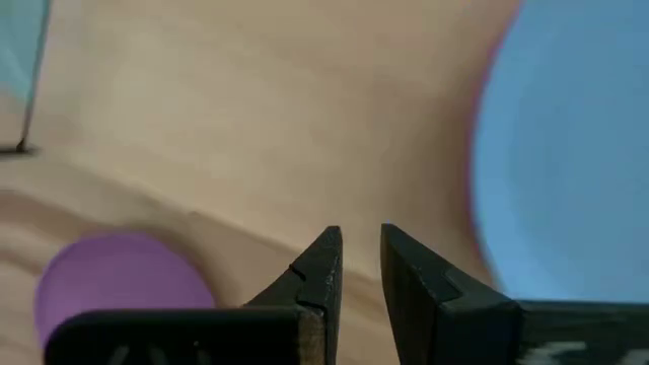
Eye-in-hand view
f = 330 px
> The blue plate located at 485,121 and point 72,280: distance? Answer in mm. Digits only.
411
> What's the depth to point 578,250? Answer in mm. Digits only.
148
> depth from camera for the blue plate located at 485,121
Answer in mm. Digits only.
136
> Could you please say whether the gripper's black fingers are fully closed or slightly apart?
The gripper's black fingers are slightly apart.
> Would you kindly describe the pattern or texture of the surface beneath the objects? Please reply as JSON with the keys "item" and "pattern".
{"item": "surface", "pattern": "wood grain"}
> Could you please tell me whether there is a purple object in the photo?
Yes, there is.
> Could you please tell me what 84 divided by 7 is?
84 divided by 7 is 12.
